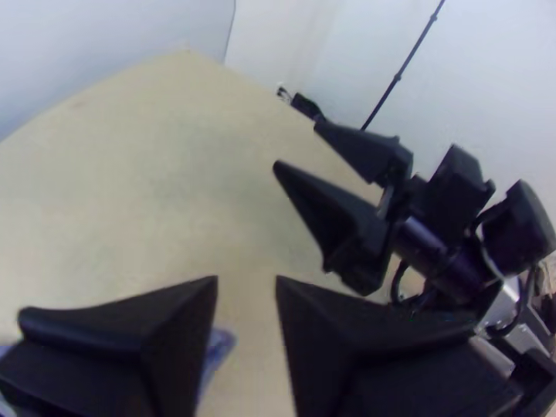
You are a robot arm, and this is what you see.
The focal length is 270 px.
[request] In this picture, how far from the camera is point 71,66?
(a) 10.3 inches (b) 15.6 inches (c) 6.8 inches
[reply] b
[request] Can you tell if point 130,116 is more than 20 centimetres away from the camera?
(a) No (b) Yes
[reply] b
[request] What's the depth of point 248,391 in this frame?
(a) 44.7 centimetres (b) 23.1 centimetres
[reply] b
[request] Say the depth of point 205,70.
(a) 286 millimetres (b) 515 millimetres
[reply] b
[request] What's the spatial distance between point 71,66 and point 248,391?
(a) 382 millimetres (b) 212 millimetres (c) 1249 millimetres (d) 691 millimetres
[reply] d
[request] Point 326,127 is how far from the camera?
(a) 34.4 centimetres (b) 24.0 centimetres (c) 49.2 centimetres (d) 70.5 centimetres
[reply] b
